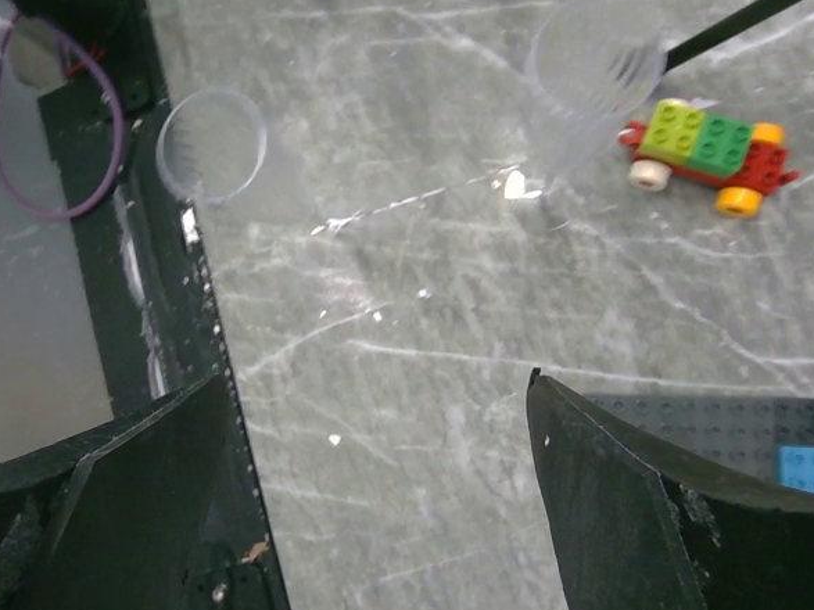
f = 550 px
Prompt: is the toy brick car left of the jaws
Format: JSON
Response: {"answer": false}

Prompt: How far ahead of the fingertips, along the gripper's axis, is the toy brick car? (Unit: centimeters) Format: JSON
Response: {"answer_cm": 23.2}

